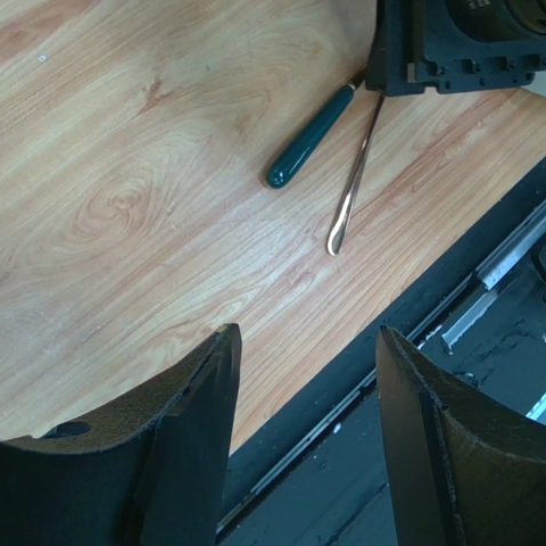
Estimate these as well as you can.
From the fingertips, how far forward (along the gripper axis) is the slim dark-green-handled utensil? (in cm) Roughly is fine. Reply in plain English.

18 centimetres along the approach axis.

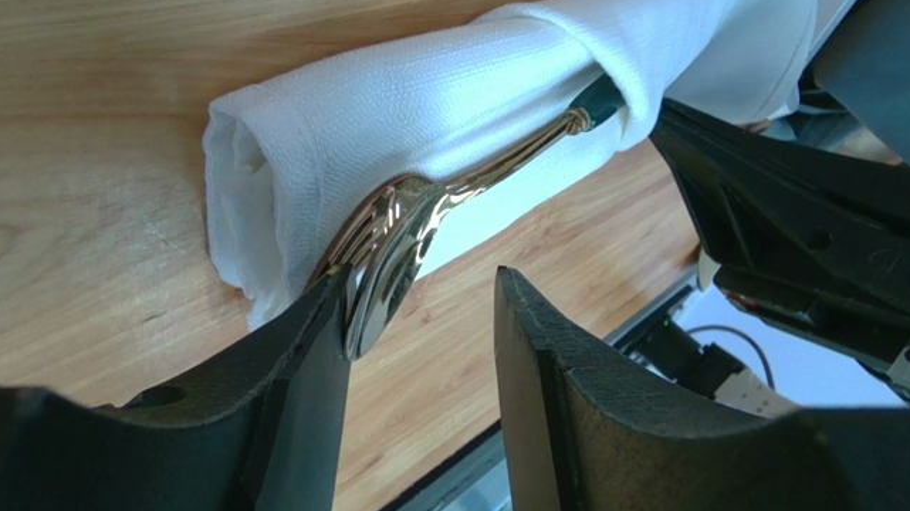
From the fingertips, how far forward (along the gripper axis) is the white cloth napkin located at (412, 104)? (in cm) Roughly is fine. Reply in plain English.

2 centimetres along the approach axis.

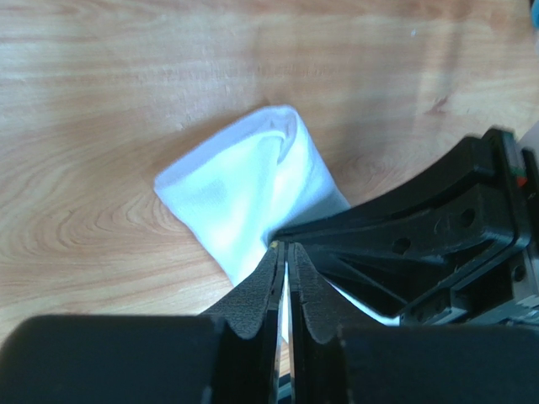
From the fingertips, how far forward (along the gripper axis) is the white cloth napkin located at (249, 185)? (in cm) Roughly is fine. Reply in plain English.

4 centimetres along the approach axis.

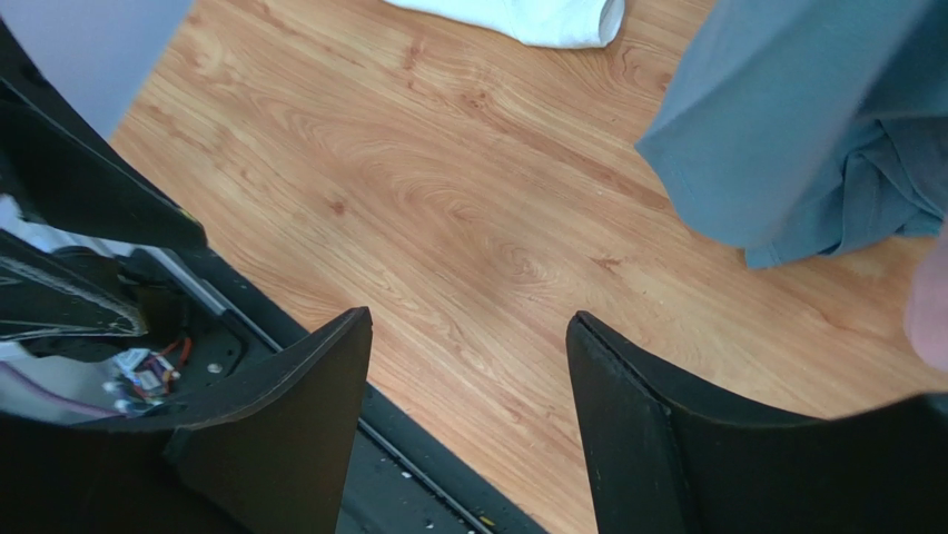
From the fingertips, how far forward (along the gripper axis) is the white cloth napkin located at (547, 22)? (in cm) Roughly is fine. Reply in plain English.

33 centimetres along the approach axis.

